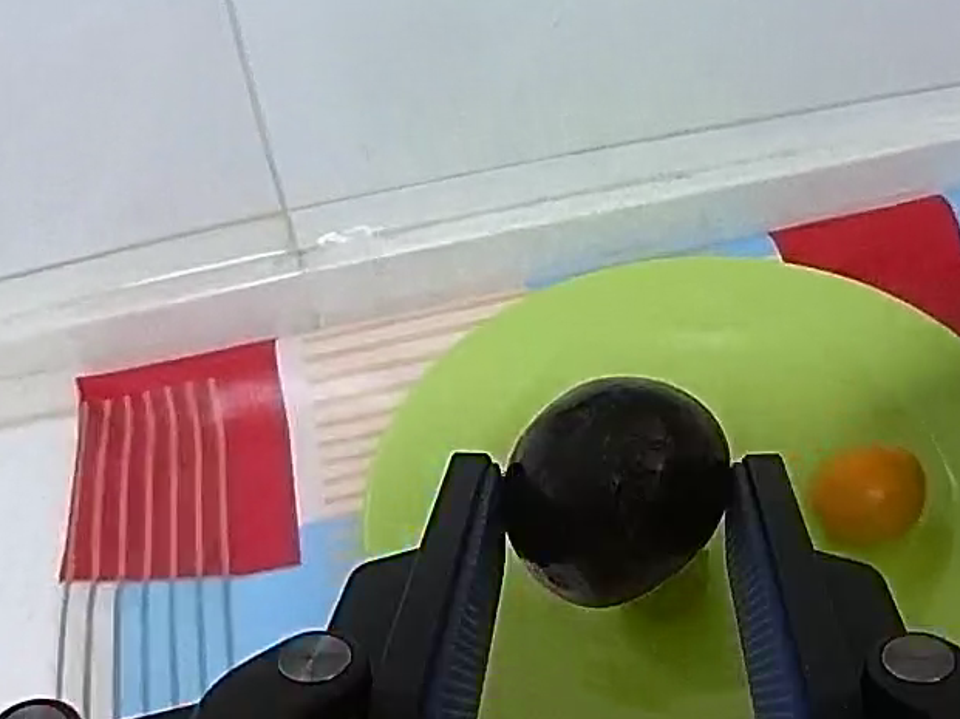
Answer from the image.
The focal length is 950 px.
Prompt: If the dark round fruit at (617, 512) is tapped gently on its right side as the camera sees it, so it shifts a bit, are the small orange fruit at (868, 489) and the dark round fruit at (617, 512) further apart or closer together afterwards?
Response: further apart

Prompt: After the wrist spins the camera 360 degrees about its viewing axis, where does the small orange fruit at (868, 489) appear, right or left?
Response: right

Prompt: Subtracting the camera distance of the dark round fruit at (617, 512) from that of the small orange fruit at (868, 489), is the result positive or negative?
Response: positive

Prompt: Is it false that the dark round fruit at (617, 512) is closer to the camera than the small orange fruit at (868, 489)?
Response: no

